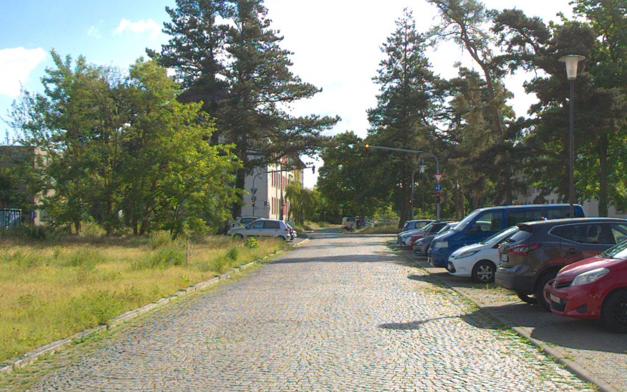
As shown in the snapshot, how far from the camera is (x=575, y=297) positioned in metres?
10.6

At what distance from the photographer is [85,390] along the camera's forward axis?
23.8 feet

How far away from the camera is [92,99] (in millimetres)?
42258

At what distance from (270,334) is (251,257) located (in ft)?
59.5

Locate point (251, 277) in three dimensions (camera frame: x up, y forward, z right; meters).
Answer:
(-2.23, 22.01, -1.79)

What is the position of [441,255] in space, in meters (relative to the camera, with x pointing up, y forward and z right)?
(-1.67, 21.97, 3.74)

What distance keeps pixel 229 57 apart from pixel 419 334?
60.7 metres

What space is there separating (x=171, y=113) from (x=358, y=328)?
119 feet

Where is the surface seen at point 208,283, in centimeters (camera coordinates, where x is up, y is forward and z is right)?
(-212, 1928, -262)

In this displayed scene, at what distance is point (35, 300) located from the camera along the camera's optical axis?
46.9 feet

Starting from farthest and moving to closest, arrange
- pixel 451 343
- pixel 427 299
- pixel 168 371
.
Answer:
pixel 427 299 → pixel 451 343 → pixel 168 371

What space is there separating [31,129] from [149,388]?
3806cm

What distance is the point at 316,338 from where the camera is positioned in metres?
10.0

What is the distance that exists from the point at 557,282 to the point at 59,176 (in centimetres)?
3478

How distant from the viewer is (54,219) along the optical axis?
45.1 m

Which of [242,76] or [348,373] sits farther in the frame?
[242,76]

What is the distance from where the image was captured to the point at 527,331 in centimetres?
1068

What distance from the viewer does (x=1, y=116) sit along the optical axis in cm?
4403

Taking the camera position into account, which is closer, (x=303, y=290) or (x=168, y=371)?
(x=168, y=371)

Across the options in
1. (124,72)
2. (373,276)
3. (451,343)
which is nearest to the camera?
(451,343)

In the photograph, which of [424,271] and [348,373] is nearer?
[348,373]

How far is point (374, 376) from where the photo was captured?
7363 millimetres

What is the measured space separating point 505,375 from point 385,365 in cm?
128
